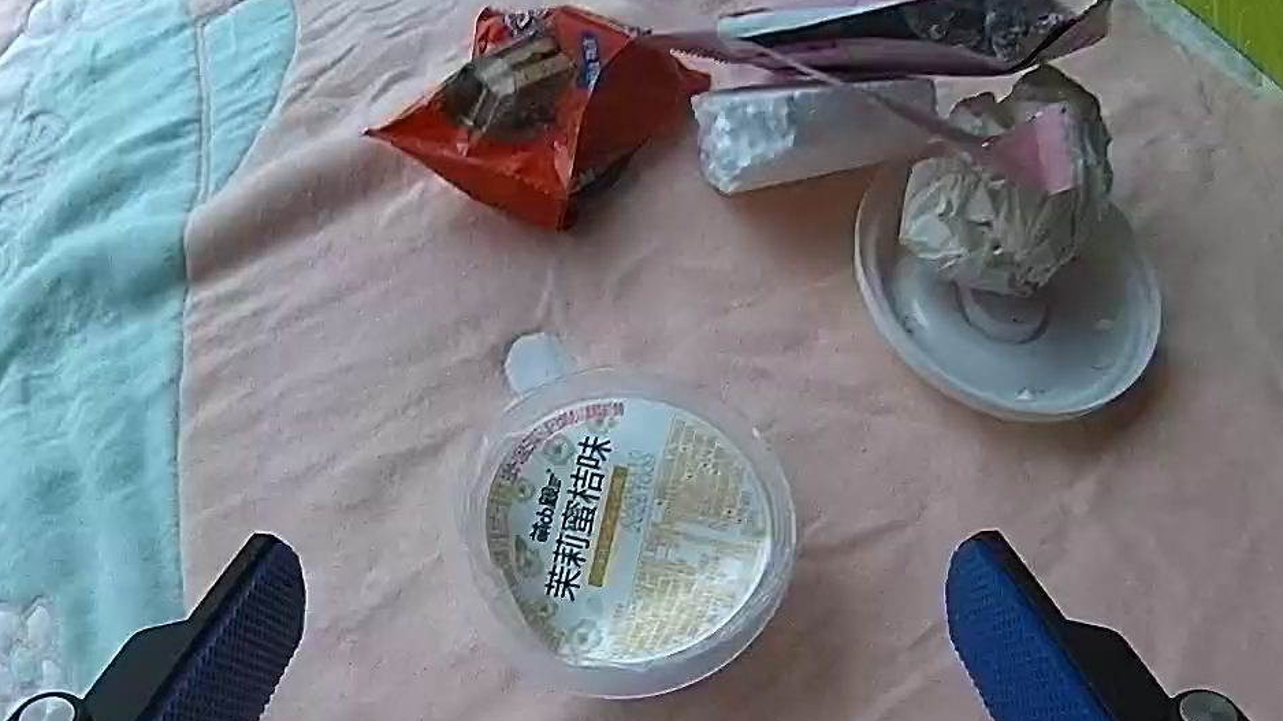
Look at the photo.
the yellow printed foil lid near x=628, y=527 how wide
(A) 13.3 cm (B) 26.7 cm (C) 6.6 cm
C
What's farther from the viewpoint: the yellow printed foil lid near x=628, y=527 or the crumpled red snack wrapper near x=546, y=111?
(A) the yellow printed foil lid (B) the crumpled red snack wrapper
B
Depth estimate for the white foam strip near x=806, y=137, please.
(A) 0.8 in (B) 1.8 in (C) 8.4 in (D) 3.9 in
C
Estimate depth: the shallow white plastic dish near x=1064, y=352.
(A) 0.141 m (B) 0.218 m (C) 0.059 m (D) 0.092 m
B
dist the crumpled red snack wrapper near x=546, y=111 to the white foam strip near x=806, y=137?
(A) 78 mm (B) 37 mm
A
